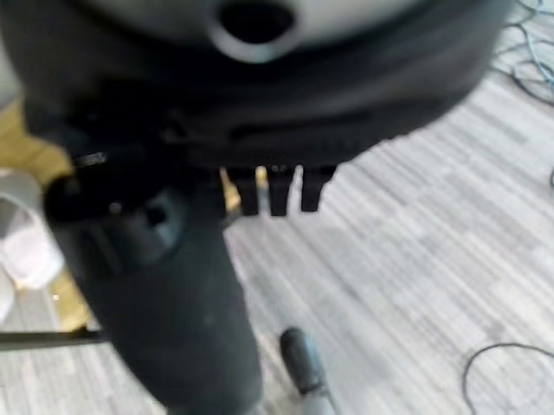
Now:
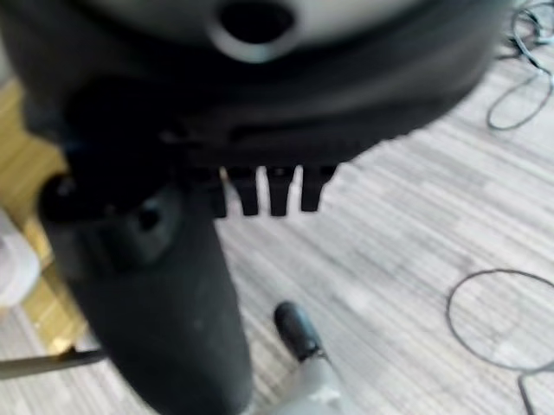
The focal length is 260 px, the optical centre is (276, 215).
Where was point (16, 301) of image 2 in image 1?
[41, 285]
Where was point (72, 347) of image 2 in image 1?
[83, 326]
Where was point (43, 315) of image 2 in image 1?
[63, 288]
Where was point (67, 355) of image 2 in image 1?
[79, 333]
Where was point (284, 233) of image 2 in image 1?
[308, 254]
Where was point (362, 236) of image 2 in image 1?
[389, 275]
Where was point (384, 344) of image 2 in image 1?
[392, 394]
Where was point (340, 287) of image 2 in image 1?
[357, 324]
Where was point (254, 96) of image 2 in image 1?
on the gripper
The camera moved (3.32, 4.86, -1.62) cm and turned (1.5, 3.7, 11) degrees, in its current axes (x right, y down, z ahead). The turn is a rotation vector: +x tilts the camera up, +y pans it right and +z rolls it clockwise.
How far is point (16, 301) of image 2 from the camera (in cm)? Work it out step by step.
Same point in image 1: (41, 285)
Lens distortion: small
With the camera's turn undone = (41, 285) rotated by (-1.5, -3.7, -11) degrees = (26, 346)
Shift in y = 346 − 301 = 45 px
Pixels from centre = 346 − 215 = 131 px
Depth = (focal length × move down − pixels from centre × move ahead) / shift = (260 × 4.86 − 131 × (-1.62)) / 45 = (1263.6 − (-212.22)) / 45 = 1475.82 / 45 = 32.8 cm
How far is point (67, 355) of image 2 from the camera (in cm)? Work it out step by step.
Same point in image 1: (79, 333)
Lens distortion: small
With the camera's turn undone = (79, 333) rotated by (-1.5, -3.7, -11) degrees = (77, 387)
Shift in y = 387 − 355 = 32 px
Pixels from centre = 387 − 215 = 172 px
Depth = (focal length × move down − pixels from centre × move ahead) / shift = (260 × 4.86 − 172 × (-1.62)) / 32 = (1263.6 − (-278.64)) / 32 = 1542.24 / 32 = 48.2 cm
